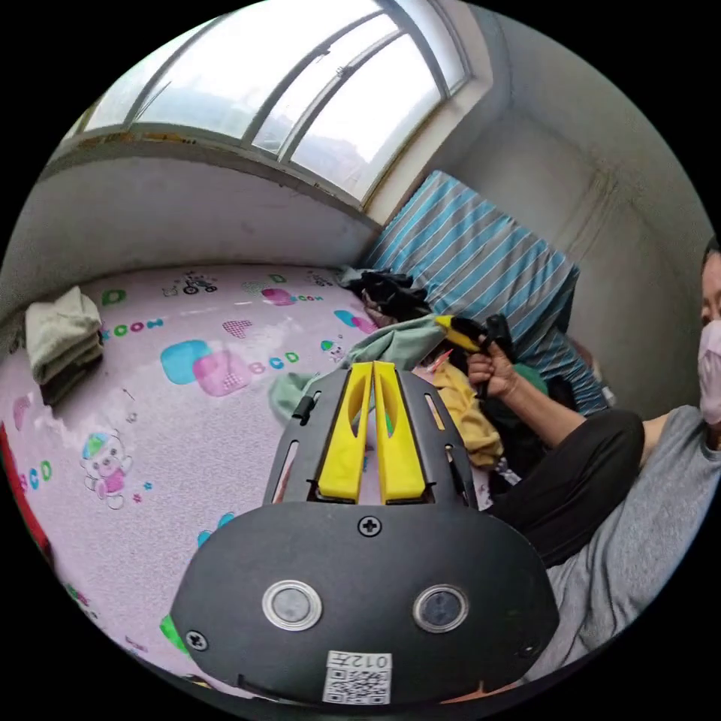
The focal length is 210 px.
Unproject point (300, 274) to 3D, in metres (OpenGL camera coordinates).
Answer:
(-0.349, 0.529, -1.117)

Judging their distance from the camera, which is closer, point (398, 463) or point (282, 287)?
point (398, 463)

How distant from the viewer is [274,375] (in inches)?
21.28

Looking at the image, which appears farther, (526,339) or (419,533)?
(526,339)

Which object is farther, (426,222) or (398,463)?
(426,222)

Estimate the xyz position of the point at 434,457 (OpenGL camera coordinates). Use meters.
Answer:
(0.027, -0.033, -0.071)

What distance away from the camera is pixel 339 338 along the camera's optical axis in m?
0.838

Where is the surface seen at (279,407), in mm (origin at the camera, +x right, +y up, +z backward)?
(-199, -96, -481)

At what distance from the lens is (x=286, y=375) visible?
21.91 inches

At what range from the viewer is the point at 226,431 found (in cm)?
37.1

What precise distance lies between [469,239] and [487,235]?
0.123 meters

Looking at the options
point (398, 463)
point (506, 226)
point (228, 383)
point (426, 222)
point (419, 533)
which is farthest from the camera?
point (426, 222)

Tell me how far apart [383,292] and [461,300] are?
0.545 m

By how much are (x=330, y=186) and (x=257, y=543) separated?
1.529 m

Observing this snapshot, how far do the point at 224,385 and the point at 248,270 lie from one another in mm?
694

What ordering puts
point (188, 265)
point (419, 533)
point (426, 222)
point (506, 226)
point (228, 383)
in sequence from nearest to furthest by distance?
point (419, 533) → point (228, 383) → point (188, 265) → point (506, 226) → point (426, 222)

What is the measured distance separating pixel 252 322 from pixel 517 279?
1.423 metres

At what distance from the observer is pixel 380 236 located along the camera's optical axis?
1.428 m

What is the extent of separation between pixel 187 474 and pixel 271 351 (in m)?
0.407

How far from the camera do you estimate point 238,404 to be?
0.427 m

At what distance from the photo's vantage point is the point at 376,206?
1.364m

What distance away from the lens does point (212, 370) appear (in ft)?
1.457

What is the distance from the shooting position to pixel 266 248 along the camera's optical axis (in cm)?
91.6
